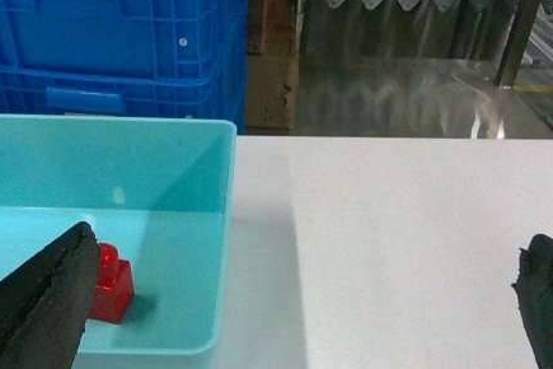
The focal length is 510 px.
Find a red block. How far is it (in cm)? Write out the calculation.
Pixel: (113, 295)
Endpoints: (108, 321), (118, 258)
Apparent span = sqrt((118 - 108)**2 + (321 - 258)**2) = 64 px
Actual span ~ 4.9 cm
Distance = focal length * actual span / apparent span = 510 * 4.9 / 64 = 39.0 cm
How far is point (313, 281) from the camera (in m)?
0.431
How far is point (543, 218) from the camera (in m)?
0.519
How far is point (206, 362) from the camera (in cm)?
25.7
